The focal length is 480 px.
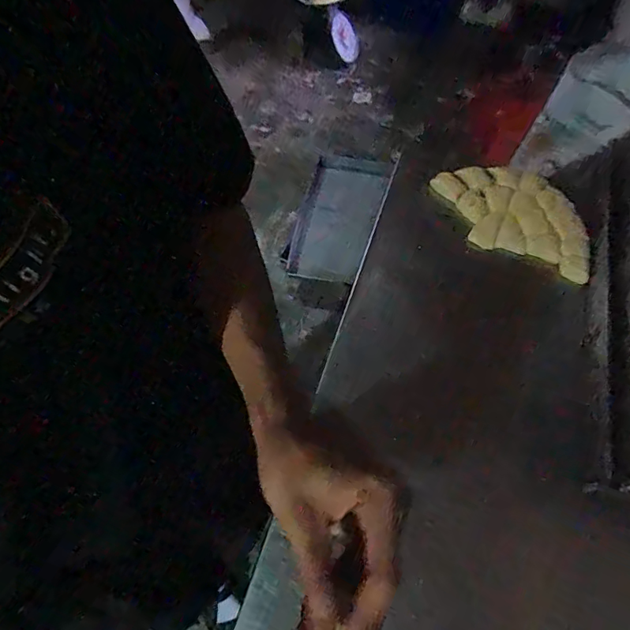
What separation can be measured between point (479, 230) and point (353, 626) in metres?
0.497

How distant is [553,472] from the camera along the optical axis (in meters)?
0.507

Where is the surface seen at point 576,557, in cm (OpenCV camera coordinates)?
(27.2, 25.2, 49.5)

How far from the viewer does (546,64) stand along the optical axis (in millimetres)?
1066

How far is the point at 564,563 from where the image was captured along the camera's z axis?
19.65 inches

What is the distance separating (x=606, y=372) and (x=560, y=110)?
2.729 ft

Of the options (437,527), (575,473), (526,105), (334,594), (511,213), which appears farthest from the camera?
(526,105)

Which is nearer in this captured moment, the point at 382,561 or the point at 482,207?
the point at 382,561

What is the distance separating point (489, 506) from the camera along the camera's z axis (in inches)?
21.19

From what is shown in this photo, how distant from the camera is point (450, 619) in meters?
0.519

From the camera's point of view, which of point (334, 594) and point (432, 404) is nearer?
point (334, 594)

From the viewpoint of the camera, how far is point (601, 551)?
48.7 cm

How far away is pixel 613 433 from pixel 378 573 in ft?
1.114

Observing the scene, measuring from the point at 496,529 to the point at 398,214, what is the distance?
1.341 feet

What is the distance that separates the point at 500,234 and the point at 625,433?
27.0cm

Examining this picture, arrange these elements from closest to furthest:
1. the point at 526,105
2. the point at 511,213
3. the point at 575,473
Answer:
the point at 575,473 < the point at 511,213 < the point at 526,105

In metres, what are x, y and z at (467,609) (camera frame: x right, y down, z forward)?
(0.166, 0.320, 0.519)

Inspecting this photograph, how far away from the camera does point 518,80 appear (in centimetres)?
114.9

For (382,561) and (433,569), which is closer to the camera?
(382,561)

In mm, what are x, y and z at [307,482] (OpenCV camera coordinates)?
(-4, 99, 280)

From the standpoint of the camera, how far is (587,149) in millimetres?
1094

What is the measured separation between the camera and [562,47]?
101.2 centimetres

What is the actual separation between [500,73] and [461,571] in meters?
1.128
